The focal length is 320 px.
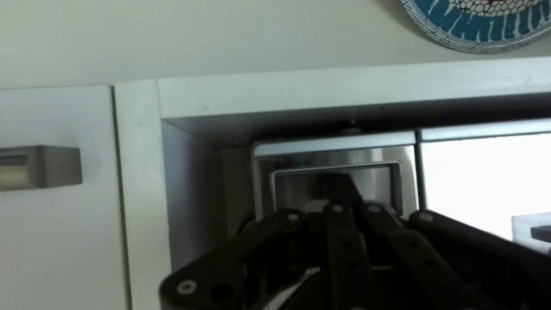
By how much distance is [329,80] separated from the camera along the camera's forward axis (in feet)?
0.501

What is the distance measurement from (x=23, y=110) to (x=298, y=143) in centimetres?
12.7

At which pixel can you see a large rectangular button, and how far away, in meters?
(379, 182), 0.166 meters

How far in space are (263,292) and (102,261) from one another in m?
0.082

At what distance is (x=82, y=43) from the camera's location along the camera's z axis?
0.485m

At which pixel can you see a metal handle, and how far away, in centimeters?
(41, 167), 11.5 centimeters

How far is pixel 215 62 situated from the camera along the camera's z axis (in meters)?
0.509

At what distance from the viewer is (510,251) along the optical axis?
0.101 meters

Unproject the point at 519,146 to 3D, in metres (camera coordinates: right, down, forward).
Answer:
(0.131, -0.006, 0.171)

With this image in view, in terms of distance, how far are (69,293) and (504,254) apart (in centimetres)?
17.2

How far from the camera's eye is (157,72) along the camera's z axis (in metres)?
0.499

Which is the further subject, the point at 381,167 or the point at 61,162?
the point at 381,167

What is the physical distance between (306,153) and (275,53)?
39.4 centimetres

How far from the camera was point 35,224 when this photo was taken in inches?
5.50

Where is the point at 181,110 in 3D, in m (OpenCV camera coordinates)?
(-0.044, -0.021, 0.146)

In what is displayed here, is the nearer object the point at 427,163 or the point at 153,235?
the point at 153,235

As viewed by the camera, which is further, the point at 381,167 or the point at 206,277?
the point at 381,167

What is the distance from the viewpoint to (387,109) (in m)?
0.174

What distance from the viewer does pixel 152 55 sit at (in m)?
0.498
